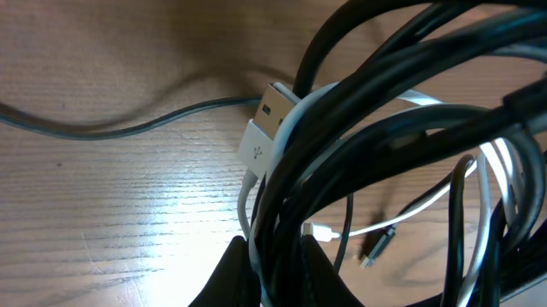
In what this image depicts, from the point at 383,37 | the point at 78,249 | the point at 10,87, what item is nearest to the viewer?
the point at 10,87

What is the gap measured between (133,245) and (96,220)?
0.092 ft

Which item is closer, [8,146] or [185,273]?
[8,146]

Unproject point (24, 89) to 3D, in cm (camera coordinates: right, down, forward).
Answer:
(-13.5, -3.5, 15.1)

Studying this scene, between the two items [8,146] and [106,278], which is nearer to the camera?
[8,146]

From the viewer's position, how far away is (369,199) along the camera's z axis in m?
0.230

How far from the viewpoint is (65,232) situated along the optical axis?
0.174 m

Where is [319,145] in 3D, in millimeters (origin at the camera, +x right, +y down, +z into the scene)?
(12, -2, 75)

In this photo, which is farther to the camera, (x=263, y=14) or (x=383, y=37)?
(x=383, y=37)

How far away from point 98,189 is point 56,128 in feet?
0.139

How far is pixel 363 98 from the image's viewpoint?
71 millimetres

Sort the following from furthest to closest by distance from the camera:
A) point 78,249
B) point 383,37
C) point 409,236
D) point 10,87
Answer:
point 409,236 > point 383,37 > point 78,249 > point 10,87

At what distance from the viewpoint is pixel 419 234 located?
0.832 feet

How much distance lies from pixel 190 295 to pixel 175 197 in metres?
0.079

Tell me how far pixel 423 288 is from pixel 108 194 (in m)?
0.290

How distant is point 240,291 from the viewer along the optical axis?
0.068 m

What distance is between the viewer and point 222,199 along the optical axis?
0.643 ft

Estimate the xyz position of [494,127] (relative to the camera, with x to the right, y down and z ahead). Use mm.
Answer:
(50, -6, 63)

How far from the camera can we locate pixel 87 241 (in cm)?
17.9

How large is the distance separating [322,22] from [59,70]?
16.0 cm

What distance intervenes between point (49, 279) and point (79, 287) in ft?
0.059

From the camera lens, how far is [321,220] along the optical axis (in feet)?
0.729

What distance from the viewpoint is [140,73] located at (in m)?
0.164
